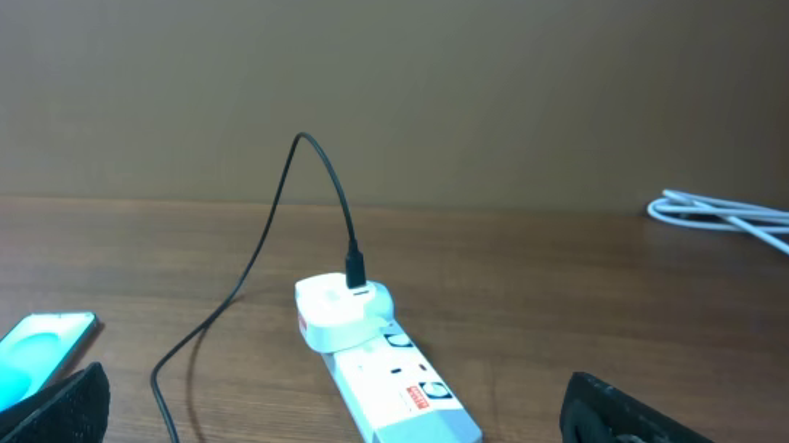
What is the Euclidean distance from the gripper fingertips to the phone?
~37.2 centimeters
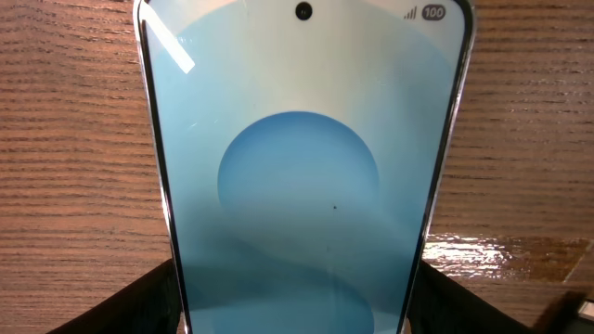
What is the Euclidean distance from the gripper fingertips to the phone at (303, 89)?
~5.7 centimeters
